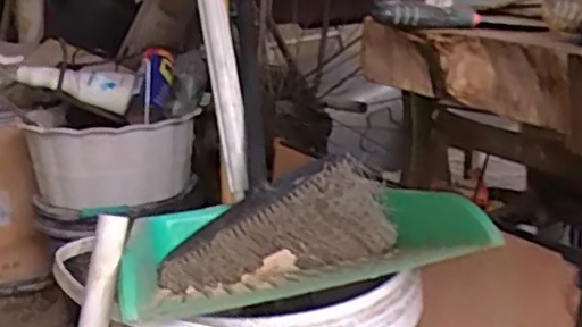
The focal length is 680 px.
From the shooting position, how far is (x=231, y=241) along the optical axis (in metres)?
0.732

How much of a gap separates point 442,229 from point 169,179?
0.690 meters

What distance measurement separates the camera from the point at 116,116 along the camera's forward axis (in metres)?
1.196

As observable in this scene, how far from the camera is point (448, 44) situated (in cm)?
61.3

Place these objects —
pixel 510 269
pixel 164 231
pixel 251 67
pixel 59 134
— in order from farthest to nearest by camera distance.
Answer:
pixel 59 134 → pixel 251 67 → pixel 164 231 → pixel 510 269

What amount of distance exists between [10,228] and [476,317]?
1.045 metres

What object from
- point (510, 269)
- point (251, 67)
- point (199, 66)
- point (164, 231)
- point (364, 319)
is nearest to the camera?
point (364, 319)

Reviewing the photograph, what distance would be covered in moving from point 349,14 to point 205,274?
1.856ft

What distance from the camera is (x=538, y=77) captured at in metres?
0.543

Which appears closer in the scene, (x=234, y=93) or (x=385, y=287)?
(x=385, y=287)

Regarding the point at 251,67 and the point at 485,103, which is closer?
the point at 485,103

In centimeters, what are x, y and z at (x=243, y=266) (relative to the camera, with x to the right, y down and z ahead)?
(-4.8, 10.5, 70.1)

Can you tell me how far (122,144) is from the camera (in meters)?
1.152

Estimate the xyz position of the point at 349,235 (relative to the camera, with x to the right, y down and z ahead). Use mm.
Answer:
(59, 73, 686)

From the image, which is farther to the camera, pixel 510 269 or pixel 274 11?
pixel 274 11

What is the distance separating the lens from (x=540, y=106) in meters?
0.551

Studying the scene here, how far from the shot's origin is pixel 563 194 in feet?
2.255

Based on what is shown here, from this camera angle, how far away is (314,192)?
2.392ft

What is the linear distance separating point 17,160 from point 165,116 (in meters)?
0.387

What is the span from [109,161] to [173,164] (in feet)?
0.377

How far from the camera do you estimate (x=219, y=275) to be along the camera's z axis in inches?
27.92

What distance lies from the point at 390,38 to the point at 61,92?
0.757 metres

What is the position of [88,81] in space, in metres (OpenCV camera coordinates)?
(-0.364, -0.148, 1.230)
